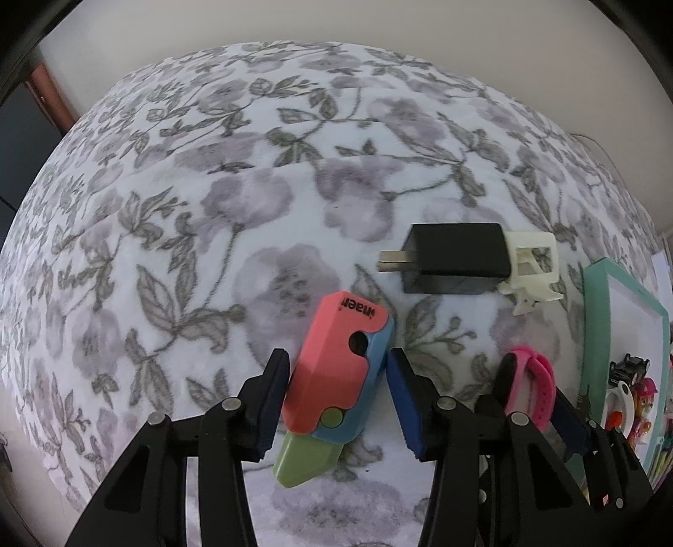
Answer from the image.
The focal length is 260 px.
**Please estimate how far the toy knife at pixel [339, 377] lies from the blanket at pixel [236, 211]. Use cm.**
12.5 cm

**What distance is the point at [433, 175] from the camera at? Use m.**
0.168 m

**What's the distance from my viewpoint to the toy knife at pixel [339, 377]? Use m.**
0.108 m

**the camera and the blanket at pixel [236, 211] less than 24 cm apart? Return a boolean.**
True

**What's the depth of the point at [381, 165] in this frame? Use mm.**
167 mm

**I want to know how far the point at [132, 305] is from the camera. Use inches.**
5.5 in

